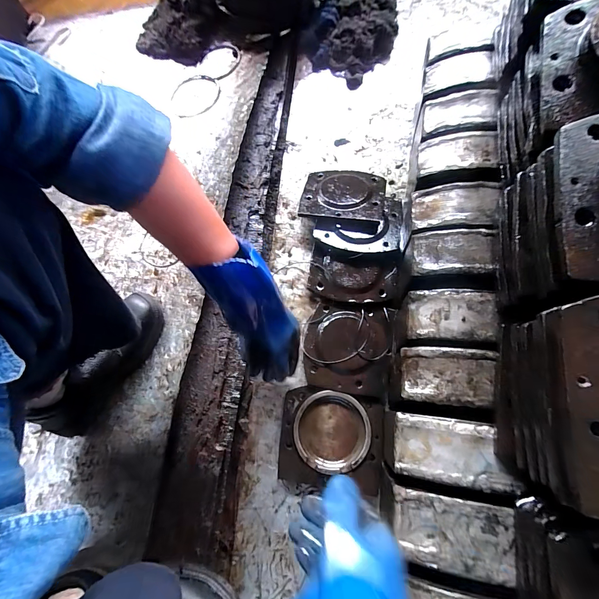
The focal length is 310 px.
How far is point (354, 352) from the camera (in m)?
0.512
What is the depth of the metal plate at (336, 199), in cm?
60.6
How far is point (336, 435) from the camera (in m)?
0.472
